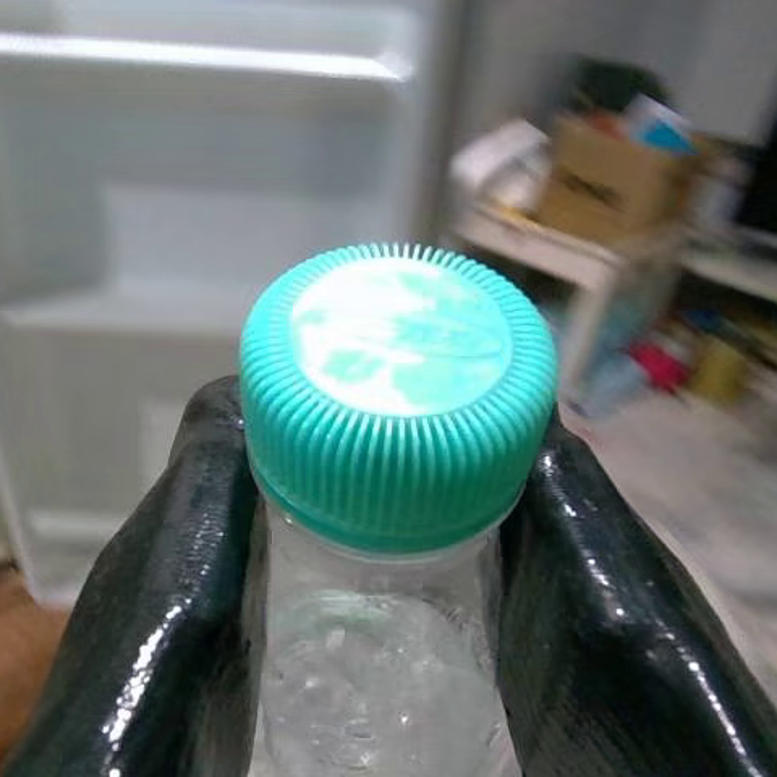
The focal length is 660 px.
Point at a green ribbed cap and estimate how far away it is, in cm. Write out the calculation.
Pixel: (400, 363)
Endpoints: (243, 399), (554, 399)
Size in pixels = 554 − 243 = 311 px
Actual size ≈ 3.2 cm
Depth = focal length × actual size / size in pixels = 660 × 3.2 / 311 = 6.8 cm
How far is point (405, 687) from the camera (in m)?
0.089
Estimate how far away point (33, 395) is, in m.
0.569
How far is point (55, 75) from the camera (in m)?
0.444
